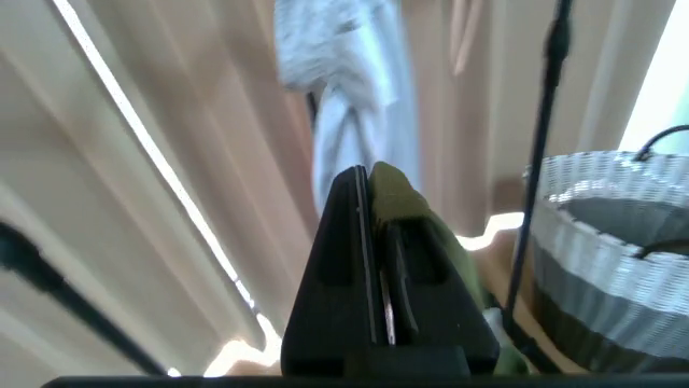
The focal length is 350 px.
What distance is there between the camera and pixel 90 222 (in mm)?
660

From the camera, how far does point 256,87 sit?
63.8 cm

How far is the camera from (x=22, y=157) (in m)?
0.56

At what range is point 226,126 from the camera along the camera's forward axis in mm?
659

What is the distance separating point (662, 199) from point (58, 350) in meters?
1.46

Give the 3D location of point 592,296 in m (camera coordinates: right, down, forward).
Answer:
(0.536, 0.218, 0.736)

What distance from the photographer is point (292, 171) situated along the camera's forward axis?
0.76 metres

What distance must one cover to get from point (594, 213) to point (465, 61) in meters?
0.52

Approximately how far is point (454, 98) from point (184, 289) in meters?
0.79

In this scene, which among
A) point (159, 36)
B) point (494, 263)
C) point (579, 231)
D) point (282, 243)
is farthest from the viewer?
point (494, 263)

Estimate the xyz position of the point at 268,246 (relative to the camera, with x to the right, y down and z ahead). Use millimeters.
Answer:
(-174, 127, 858)

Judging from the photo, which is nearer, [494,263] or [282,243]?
[282,243]

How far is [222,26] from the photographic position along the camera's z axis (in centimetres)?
56.6

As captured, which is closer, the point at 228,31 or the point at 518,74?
the point at 228,31

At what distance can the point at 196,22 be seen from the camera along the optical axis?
0.55 meters

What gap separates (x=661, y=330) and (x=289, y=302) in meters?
0.84

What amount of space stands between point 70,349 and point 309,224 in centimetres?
64.0

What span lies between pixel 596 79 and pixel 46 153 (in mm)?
1257

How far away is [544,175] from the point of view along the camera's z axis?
2.732ft

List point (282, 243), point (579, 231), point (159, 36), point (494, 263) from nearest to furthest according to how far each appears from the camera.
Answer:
1. point (159, 36)
2. point (579, 231)
3. point (282, 243)
4. point (494, 263)

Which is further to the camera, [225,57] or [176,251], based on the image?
[176,251]

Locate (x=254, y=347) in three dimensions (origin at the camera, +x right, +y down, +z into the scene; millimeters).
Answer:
(-257, 463, 1056)

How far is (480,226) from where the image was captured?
1.13 meters
